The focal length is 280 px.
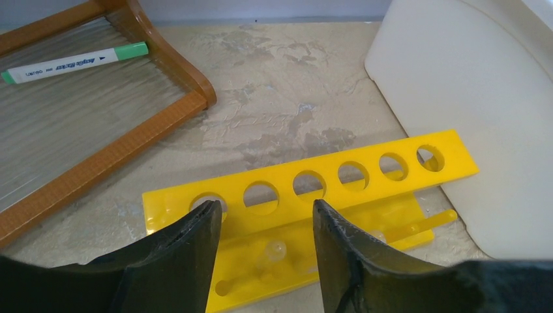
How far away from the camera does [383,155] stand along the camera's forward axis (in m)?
0.20

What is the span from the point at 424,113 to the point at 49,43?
1.301 feet

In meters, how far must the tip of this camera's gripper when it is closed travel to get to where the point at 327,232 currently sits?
0.05

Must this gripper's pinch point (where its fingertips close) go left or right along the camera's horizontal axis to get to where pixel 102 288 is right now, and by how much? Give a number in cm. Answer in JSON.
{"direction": "left", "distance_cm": 2.4}

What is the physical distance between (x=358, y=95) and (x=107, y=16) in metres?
0.30

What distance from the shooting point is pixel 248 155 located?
11.09 inches

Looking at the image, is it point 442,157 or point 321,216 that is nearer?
point 321,216

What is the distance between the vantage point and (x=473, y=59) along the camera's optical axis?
22.0 cm

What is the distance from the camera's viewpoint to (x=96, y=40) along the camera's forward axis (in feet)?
1.00

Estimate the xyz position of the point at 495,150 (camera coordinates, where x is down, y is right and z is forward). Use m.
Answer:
(-0.007, 0.175, 0.226)

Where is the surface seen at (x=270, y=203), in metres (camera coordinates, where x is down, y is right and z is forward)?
(0.027, -0.006, 0.177)

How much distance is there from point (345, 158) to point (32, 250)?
24.8 centimetres

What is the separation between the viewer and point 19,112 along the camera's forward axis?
0.26 metres

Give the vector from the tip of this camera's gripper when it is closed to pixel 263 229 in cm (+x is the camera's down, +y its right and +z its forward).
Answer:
(1.7, -0.2, 1.4)

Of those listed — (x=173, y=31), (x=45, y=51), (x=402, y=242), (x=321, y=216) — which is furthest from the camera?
(x=173, y=31)

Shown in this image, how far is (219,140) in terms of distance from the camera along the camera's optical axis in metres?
0.28

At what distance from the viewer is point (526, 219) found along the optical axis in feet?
0.72

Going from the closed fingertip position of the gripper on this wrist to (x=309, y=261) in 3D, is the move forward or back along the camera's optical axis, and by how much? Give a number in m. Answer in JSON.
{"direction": "forward", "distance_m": 0.083}

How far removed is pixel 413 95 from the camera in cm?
29.4

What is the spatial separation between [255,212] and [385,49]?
250 millimetres

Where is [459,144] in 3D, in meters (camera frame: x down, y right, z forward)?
(-0.011, 0.136, 0.212)

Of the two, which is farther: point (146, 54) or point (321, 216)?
point (146, 54)

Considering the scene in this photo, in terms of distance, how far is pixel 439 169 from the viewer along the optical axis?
8.04 inches

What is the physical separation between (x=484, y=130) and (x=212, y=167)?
0.787 feet

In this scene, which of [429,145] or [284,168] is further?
[429,145]

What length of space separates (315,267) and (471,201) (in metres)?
0.16

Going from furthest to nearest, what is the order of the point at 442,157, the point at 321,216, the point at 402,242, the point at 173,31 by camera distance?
the point at 173,31 → the point at 402,242 → the point at 442,157 → the point at 321,216
